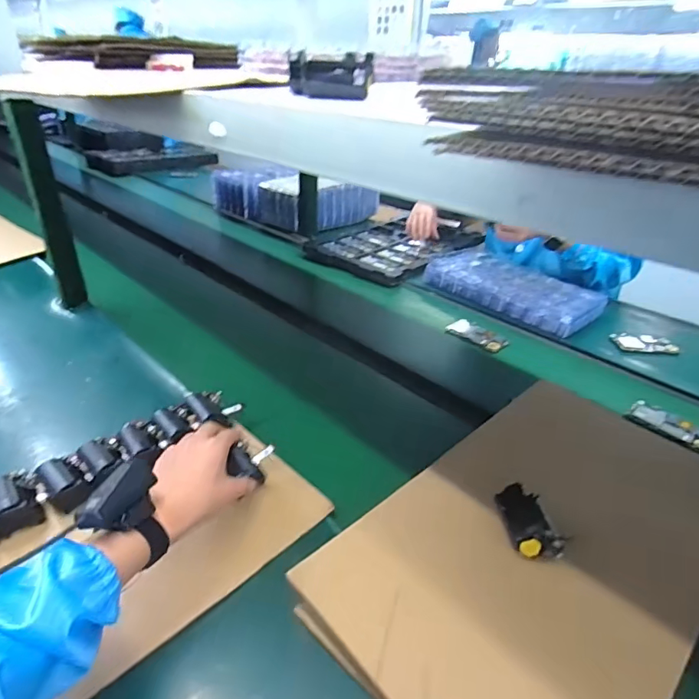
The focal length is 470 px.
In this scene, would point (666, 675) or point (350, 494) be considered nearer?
point (666, 675)

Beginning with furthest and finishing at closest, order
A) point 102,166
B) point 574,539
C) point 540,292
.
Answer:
point 102,166 → point 540,292 → point 574,539

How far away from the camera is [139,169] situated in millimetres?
2206

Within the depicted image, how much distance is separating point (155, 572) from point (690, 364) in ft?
4.898

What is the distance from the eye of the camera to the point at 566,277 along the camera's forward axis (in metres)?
1.297

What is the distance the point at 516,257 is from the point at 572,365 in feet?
1.601

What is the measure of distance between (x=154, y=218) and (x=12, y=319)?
4.385 ft

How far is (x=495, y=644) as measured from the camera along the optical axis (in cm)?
44.3

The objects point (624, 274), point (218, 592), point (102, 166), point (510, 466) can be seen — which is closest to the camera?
point (218, 592)

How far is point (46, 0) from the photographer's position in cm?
207.1

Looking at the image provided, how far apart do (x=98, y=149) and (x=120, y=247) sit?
132.3 cm

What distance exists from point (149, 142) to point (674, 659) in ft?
8.804

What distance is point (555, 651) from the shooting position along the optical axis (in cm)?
43.4

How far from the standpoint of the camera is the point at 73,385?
807 mm

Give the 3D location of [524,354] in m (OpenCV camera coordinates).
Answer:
(0.396, 0.011, 1.052)

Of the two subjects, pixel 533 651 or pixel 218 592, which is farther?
pixel 218 592

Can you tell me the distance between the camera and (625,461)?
1.928 feet

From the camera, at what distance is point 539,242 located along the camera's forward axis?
1.350 metres

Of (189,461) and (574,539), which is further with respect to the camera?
(574,539)

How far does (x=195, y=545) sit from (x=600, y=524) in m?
0.489

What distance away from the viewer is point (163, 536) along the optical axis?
44.6 cm

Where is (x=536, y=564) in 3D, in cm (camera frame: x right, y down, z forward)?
(19.5, 22.4, 48.6)

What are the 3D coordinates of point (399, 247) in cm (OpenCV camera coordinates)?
(15.2, -31.0, 141.0)
